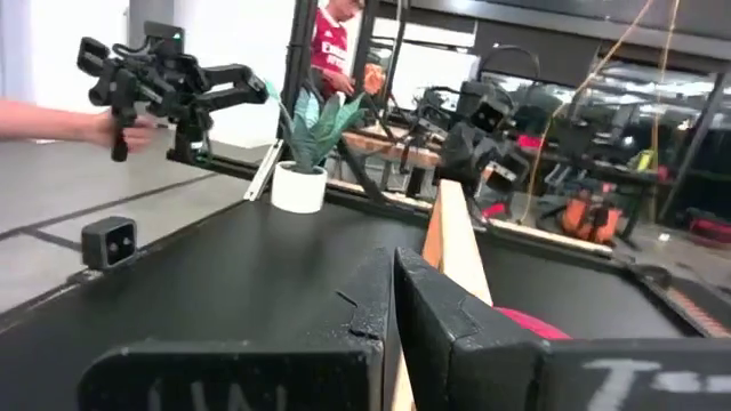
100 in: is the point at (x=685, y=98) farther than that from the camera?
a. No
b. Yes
b

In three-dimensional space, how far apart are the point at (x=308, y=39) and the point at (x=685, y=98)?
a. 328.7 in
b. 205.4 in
b

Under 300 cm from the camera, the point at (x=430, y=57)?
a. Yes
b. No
b

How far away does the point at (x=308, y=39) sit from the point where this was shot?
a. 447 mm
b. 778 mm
b

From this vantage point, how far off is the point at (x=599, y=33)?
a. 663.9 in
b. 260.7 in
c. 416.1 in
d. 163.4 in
d

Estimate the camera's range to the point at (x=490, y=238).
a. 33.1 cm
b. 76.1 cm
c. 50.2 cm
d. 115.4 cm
b

